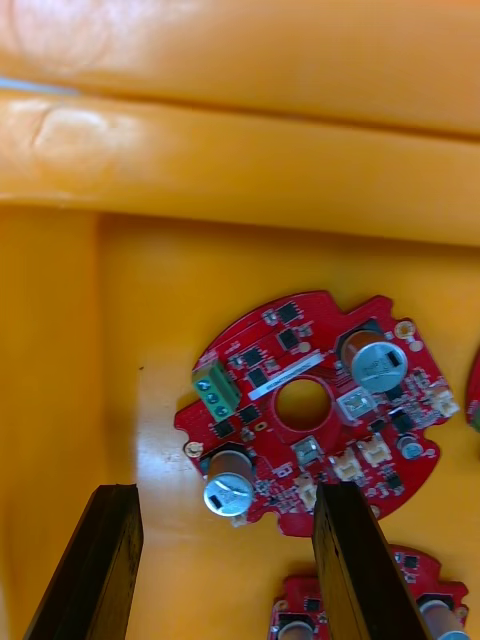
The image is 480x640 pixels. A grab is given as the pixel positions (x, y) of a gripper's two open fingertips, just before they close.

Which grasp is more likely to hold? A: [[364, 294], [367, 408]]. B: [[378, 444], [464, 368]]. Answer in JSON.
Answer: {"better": "A", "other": "misses"}

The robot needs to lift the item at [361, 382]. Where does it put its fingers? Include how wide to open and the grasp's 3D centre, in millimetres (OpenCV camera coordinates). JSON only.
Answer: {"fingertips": [[323, 392], [409, 312]], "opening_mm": 37, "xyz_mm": [44, 14, 127]}

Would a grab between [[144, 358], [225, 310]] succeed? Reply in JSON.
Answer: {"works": false, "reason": "misses"}

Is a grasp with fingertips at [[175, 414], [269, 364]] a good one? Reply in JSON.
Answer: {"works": true}

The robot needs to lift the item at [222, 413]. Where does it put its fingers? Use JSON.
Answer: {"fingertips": [[179, 407], [257, 359]]}

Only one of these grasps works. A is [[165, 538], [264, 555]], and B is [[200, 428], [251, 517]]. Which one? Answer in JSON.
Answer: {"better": "B", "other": "misses"}

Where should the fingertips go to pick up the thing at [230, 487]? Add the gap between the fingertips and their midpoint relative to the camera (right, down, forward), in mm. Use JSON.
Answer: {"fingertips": [[176, 467], [283, 477]], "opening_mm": 38, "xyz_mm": [0, 57, 137]}

